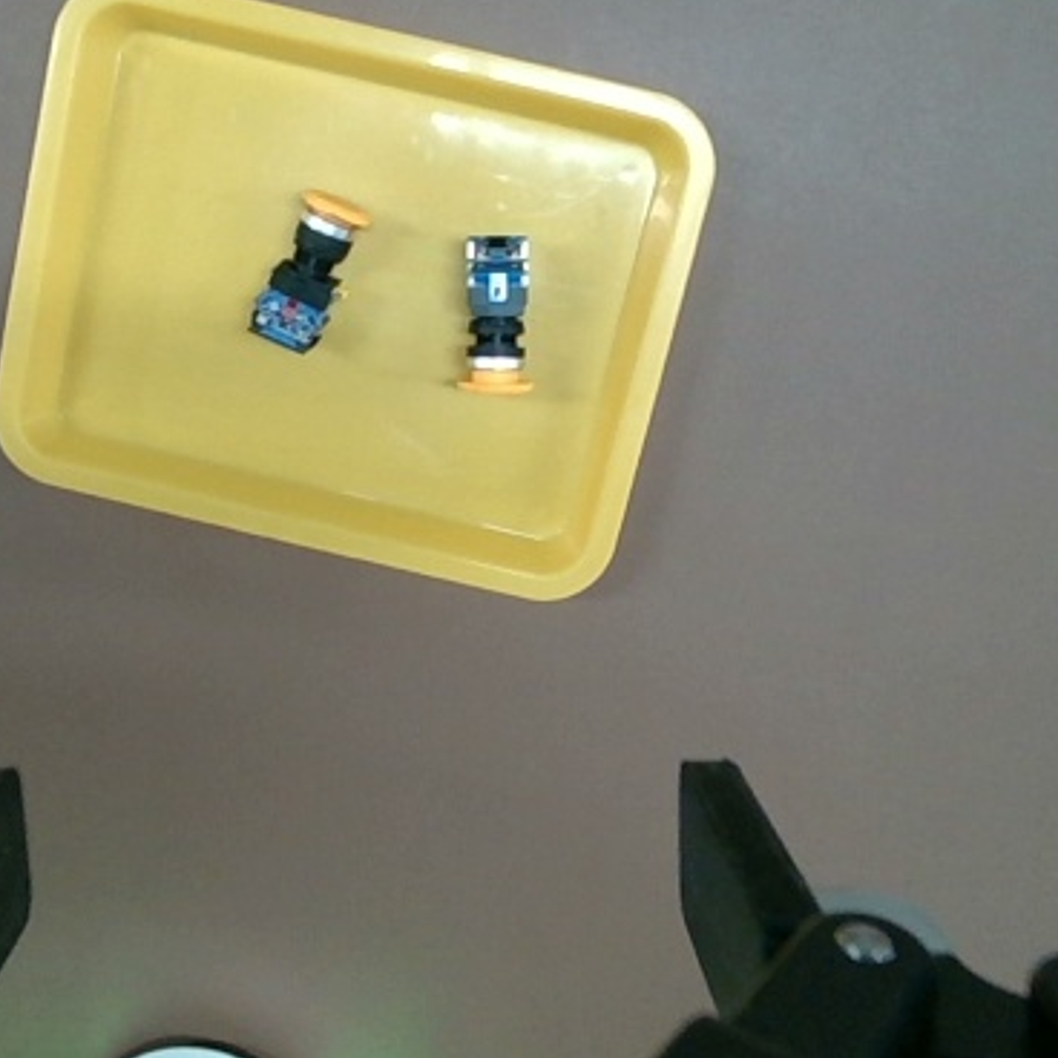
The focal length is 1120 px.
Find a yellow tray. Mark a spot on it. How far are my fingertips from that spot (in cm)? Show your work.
Where the fingertips would meet: at (353, 783), depth ≈ 16.4 cm
Yellow tray: at (199, 107), depth ≈ 57.4 cm
Forward = object depth - fingertip depth = 57.4 - 16.4 = 41.0 cm
Right of the fingertips ≈ -10.6 cm
Down from the fingertips ≈ -19.9 cm
Total distance = √(forward² + right² + down²) = √(41.0² + (-10.6)² + (-19.9)²) = 46.8 cm
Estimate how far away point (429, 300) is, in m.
0.582
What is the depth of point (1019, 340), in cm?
56.6
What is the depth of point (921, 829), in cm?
61.1
